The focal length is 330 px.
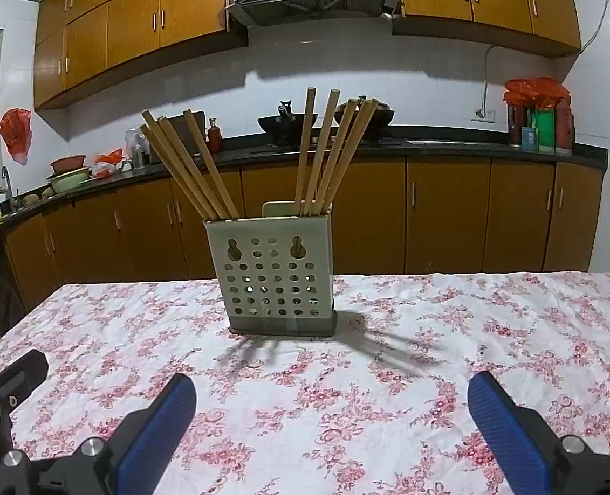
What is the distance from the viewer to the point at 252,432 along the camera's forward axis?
245 mm

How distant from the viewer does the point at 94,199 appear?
1.66 metres

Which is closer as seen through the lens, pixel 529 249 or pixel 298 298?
pixel 298 298

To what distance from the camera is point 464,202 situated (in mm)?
1432

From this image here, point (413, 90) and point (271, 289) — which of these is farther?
point (413, 90)

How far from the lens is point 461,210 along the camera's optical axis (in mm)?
1445

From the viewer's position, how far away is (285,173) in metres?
1.50

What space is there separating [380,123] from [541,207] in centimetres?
93.3

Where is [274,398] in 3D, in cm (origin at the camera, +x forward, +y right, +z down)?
(28.2, -3.0, 13.8)

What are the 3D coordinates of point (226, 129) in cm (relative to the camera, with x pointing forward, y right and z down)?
(200.5, -51.1, -76.5)

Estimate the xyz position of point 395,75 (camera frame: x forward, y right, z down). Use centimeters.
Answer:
(177.4, 52.1, -106.3)

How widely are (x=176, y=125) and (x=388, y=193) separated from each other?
1458mm

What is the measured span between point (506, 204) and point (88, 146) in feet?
9.37

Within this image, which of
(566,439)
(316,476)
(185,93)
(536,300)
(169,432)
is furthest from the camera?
(185,93)

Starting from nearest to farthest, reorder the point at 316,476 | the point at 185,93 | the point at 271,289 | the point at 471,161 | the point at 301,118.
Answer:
the point at 316,476
the point at 271,289
the point at 471,161
the point at 301,118
the point at 185,93

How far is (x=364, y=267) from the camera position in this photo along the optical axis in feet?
5.29

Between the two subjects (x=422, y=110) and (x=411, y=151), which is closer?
(x=411, y=151)

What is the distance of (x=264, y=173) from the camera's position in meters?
1.51

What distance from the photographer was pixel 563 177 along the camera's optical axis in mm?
1292

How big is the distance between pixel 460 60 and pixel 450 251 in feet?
4.08

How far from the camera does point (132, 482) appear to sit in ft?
0.19

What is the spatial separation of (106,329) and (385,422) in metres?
0.41

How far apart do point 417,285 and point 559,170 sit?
145.2cm
